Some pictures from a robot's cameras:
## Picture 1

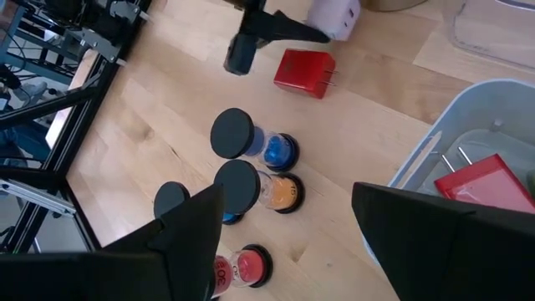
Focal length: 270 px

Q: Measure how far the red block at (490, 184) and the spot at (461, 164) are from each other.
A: 0.038 metres
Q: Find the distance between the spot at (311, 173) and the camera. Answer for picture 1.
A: 0.298 metres
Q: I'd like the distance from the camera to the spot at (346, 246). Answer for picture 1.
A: 0.264 metres
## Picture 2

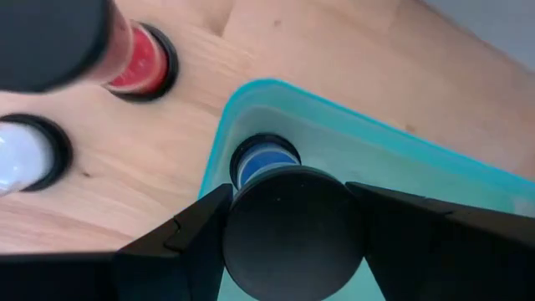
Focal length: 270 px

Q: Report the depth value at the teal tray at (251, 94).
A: 0.175 metres
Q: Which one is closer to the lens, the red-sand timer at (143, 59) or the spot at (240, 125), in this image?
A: the red-sand timer at (143, 59)
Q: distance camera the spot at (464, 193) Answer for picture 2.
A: 0.211 metres
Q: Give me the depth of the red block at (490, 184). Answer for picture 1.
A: 0.191 metres
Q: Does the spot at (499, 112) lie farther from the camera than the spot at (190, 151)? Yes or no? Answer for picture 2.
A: yes
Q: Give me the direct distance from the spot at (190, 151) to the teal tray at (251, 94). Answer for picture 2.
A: 0.054 metres
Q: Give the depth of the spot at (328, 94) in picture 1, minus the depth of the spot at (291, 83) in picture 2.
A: 0.129 metres
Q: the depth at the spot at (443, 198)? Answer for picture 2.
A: 0.208 metres
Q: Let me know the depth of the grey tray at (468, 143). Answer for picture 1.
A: 0.226 metres
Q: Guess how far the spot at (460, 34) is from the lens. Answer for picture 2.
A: 0.190 metres
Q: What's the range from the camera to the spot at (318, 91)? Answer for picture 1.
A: 0.301 metres
